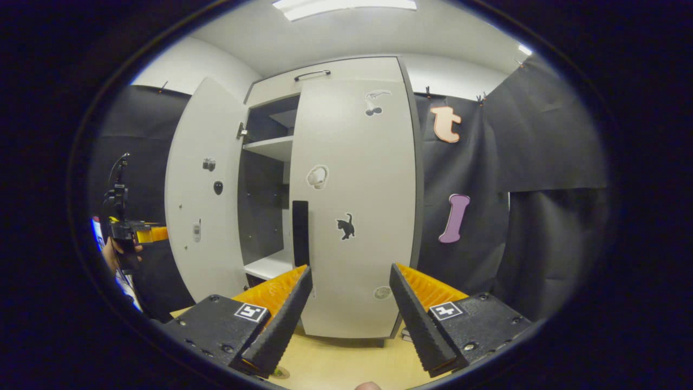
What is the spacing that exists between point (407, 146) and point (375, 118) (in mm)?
104

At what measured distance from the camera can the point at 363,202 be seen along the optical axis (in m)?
0.355

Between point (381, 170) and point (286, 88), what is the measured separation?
0.423 m

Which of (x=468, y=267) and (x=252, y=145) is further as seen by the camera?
(x=468, y=267)

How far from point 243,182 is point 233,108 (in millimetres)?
279

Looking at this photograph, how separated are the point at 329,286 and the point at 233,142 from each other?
528 millimetres

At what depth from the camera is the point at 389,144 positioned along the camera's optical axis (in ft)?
1.123

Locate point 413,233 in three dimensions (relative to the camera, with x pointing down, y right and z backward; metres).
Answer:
(0.081, 0.137, -0.335)

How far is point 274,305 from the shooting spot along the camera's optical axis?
3.13 inches

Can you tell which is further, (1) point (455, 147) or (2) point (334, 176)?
(1) point (455, 147)

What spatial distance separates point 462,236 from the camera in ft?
2.618

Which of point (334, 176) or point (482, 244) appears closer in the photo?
point (334, 176)

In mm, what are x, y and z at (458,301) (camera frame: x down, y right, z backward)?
(66, 63, -67)

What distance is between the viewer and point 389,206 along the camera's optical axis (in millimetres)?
344

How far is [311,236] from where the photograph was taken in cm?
38.0

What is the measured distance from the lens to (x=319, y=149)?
0.376 metres

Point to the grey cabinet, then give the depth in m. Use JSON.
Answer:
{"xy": [330, 70], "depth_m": 0.382}

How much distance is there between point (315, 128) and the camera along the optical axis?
0.379 meters
